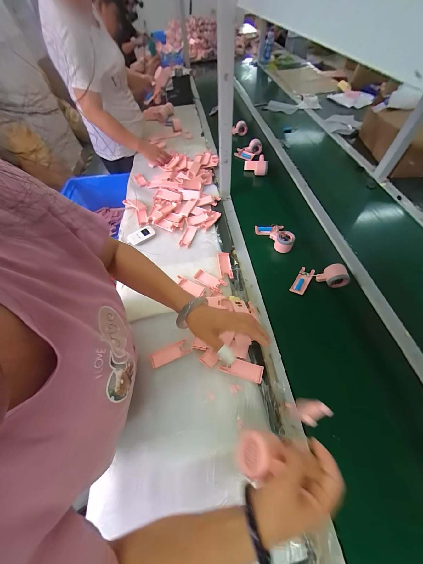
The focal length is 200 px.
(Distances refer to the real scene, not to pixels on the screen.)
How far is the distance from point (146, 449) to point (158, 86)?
1.421 meters

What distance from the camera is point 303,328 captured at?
72.2 centimetres

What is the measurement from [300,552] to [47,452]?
44.1cm

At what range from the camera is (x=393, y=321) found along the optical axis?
1.781ft

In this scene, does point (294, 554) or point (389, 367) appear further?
point (389, 367)

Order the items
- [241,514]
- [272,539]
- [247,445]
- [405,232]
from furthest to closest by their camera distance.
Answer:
[405,232] > [247,445] > [241,514] > [272,539]

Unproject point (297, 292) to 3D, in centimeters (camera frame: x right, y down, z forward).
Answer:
(25.4, 3.2, 59.7)

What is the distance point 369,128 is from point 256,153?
1.844 ft

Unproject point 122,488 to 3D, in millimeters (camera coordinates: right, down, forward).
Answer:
(-171, 397, 387)

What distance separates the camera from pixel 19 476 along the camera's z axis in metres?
0.161

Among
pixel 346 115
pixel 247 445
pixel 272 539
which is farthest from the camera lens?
pixel 346 115

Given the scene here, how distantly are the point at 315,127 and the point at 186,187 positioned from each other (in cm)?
92.5

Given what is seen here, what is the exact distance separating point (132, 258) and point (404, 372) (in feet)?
2.559

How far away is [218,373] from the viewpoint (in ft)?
1.611

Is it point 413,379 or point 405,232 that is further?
point 405,232

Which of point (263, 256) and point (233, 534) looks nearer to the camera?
point (233, 534)

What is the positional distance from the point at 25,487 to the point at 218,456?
356 mm

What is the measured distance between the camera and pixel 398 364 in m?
0.580

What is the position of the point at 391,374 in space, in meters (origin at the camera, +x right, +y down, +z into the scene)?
(0.525, 0.271, 0.588)

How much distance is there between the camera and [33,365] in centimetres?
18.7

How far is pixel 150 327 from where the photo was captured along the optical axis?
546 millimetres

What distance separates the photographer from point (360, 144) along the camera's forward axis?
3.555 ft

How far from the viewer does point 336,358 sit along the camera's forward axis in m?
0.676
